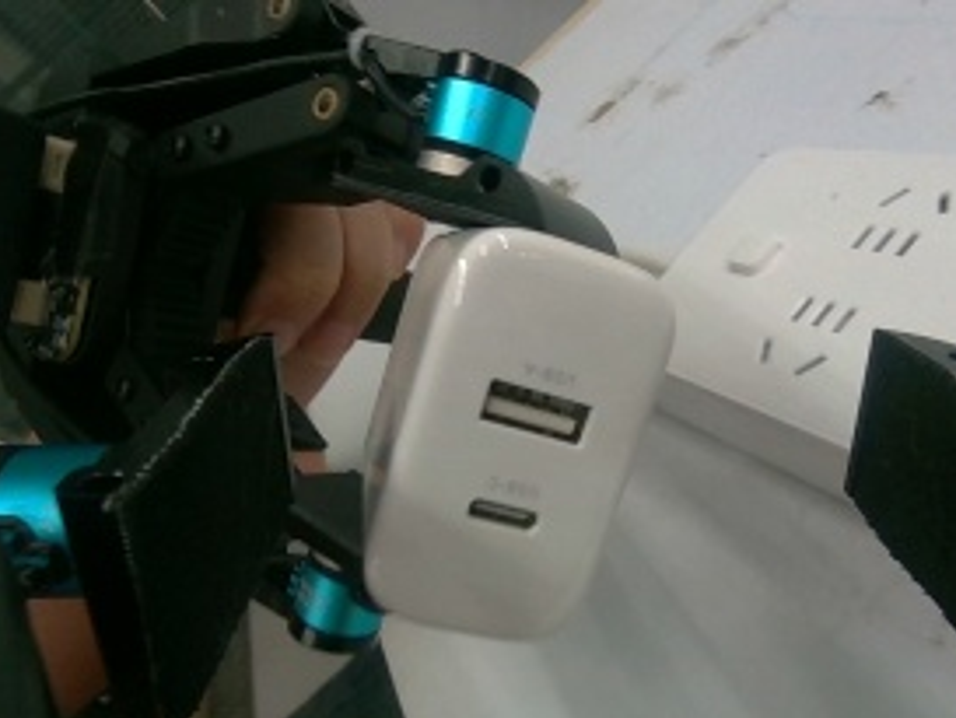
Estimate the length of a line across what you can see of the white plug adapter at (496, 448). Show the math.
Physical size: about 5.9 cm
Endpoints: (439, 623), (566, 241)
Size in pixels = sqrt((566 - 439)^2 + (623 - 241)^2) = 403 px
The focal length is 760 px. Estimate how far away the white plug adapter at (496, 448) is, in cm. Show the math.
Distance = focal length * physical size / size in pixels = 760 * 5.9 / 403 = 11.1 cm
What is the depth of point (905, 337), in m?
0.10
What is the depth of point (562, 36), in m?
0.53
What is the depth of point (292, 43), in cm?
13.2
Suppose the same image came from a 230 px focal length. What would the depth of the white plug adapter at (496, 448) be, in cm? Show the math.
Distance = focal length * physical size / size in pixels = 230 * 5.9 / 403 = 3.4 cm
